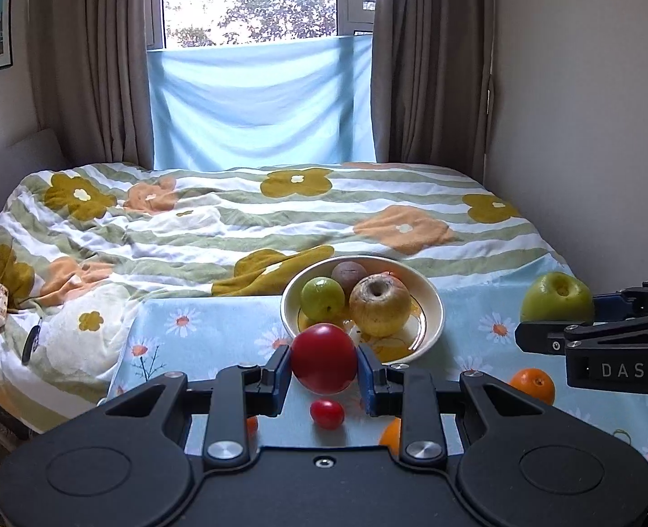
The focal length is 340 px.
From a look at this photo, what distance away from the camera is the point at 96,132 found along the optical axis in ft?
4.125

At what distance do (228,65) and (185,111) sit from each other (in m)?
0.309

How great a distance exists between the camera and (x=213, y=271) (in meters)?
0.832

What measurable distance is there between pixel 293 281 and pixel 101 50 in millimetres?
1503

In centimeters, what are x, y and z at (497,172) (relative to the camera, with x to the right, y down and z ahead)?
(79.2, -42.5, 136.1)

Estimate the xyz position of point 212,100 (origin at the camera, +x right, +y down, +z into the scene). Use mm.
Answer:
(-540, -798, 1442)

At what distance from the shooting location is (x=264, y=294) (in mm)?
731

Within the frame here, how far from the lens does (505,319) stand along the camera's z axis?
41.5cm

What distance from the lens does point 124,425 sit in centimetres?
6.2

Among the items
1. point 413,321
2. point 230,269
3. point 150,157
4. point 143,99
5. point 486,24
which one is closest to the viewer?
point 413,321

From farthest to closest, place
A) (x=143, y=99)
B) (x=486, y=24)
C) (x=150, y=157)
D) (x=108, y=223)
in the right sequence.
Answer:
(x=150, y=157)
(x=143, y=99)
(x=486, y=24)
(x=108, y=223)

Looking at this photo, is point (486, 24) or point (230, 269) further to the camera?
point (486, 24)

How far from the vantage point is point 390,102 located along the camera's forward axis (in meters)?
1.405

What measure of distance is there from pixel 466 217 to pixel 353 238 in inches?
16.08

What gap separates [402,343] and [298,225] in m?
0.663

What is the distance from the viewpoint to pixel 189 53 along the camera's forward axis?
1.291 meters

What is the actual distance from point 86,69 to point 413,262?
1.609 m

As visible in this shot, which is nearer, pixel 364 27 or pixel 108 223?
pixel 108 223

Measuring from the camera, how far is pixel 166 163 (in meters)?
1.590

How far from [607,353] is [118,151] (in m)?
1.796

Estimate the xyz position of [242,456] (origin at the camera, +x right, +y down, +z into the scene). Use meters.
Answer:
(-0.017, 0.039, 0.059)

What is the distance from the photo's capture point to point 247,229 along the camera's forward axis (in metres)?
0.993

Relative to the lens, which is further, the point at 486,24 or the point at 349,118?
the point at 349,118
